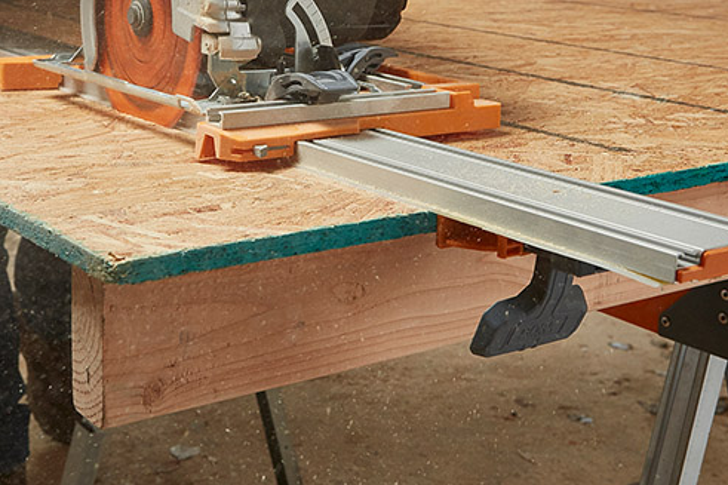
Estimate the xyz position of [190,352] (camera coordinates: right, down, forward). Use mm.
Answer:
(-95, 59, 613)

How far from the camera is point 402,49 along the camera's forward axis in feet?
4.33

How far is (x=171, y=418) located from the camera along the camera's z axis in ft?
7.02

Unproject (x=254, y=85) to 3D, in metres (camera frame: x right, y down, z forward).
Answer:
(-0.08, -0.11, 0.80)

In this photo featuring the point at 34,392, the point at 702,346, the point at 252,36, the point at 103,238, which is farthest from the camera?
the point at 34,392

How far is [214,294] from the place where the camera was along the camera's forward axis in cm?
61

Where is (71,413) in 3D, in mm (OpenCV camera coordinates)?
(-486, 282, 1863)

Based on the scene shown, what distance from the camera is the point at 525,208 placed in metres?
0.60

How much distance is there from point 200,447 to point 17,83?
1118mm

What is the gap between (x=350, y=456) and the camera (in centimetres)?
201

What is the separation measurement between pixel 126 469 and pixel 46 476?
134 mm

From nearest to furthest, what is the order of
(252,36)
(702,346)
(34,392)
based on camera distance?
(252,36)
(702,346)
(34,392)

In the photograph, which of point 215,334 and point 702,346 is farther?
point 702,346

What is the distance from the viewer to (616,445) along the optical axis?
209 centimetres

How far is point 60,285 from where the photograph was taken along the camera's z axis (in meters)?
1.72

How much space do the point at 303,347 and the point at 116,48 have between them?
1.21 feet

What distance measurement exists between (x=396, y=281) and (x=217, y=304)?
0.12m

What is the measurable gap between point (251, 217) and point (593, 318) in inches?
81.7

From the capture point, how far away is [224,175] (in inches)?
28.8

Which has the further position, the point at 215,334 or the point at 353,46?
the point at 353,46

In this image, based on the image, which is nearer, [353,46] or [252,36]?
[252,36]

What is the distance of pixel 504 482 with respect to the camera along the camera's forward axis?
1.94m

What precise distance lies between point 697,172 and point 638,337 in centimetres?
194
